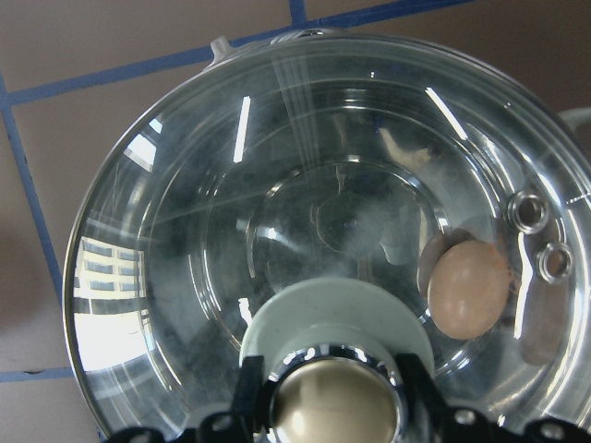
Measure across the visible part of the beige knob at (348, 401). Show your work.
Actual size ≈ 3.7 cm
Edge pixels: (274, 401), (393, 401)
Size in pixels = 393 − 274 = 119 px
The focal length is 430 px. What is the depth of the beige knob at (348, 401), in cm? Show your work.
Depth = focal length × actual size ÷ size in pixels = 430 × 3.7 ÷ 119 = 13.4 cm
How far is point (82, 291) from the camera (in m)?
0.198
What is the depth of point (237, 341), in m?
0.276
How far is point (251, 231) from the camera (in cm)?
28.5
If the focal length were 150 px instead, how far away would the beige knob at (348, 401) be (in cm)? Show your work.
Depth = focal length × actual size ÷ size in pixels = 150 × 3.7 ÷ 119 = 4.7 cm
